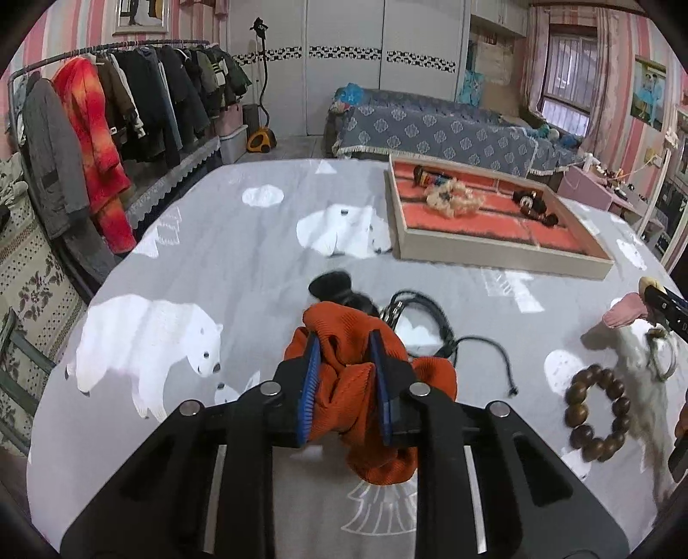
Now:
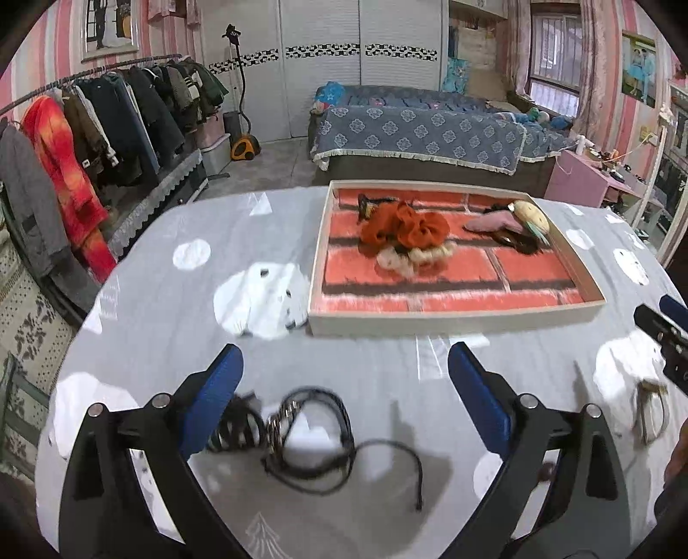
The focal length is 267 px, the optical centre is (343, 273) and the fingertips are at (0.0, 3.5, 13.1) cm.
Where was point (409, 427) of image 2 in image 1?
[490, 328]
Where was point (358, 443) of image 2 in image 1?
[457, 338]
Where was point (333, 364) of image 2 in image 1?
[422, 279]
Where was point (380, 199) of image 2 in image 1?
[432, 172]
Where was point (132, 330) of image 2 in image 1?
[200, 253]
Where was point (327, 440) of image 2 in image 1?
[428, 337]
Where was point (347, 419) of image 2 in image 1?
[445, 319]
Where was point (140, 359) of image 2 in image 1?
[213, 276]
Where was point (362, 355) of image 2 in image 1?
[443, 275]
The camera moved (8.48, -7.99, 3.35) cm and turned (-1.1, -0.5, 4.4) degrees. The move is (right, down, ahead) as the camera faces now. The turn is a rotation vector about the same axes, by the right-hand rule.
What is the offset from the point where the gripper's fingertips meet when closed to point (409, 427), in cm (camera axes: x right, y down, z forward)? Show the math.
Same point in image 1: (490, 328)
Lens distortion: too large to triangulate
Depth by eye: about 16.9 cm
Right of the camera: about 4.8 cm
Down from the camera: about 11.3 cm
From the fingertips = (right, down, depth) - fingertips = (4.8, 11.3, 16.9) - (0.0, 3.5, 13.1) = (4.8, 7.8, 3.8) cm
Between the fingers? no
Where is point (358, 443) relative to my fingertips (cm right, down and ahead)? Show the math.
Same point in image 1: (457, 338)
Lens distortion: too large to triangulate
Depth by eye: about 16.2 cm
Right of the camera: about 1.1 cm
Down from the camera: about 12.1 cm
From the fingertips = (right, down, depth) - fingertips = (1.1, 12.1, 16.2) - (0.0, 3.5, 13.1) = (1.1, 8.6, 3.1) cm
Between the fingers? no
